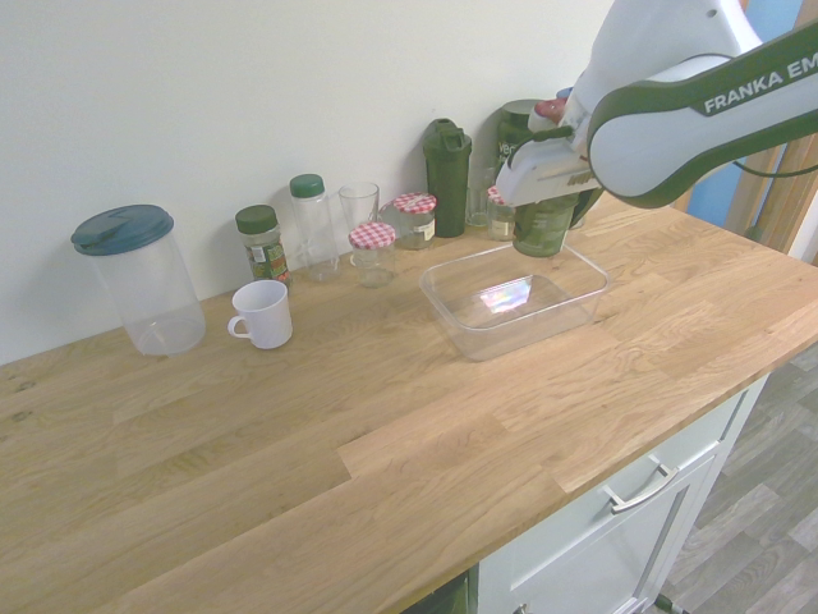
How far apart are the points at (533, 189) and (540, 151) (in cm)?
5.3
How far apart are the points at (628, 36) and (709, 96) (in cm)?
13.4
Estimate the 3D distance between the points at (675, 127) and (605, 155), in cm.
5.7
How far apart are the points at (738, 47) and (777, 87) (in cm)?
12.2
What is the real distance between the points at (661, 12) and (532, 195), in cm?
21.9
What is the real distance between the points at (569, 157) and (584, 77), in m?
0.08
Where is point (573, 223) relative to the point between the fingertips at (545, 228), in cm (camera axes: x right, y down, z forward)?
3.7, -0.6, -0.7
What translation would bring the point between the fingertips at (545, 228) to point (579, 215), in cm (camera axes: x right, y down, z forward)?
4.2, -1.4, -2.0
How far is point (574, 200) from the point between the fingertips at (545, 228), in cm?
5.3
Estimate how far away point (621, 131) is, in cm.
38.6
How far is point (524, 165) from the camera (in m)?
0.54
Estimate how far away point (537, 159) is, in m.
0.53
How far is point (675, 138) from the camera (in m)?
0.36
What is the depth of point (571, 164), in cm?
56.6
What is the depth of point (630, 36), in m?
0.43
